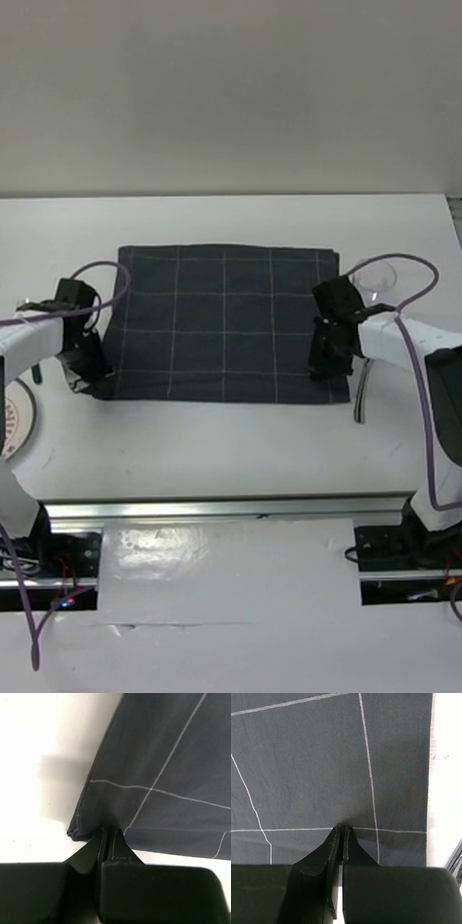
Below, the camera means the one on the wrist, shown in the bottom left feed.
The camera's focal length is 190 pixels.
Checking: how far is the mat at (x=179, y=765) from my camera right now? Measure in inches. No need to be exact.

5 in.

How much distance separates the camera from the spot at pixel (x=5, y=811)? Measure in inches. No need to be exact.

5 in.

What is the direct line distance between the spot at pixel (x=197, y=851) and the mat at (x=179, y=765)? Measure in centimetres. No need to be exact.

10 cm.

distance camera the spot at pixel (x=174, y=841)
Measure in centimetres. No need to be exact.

17 cm.

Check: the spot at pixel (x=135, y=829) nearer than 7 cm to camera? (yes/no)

No.

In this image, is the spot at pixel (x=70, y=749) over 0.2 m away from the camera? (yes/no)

No.

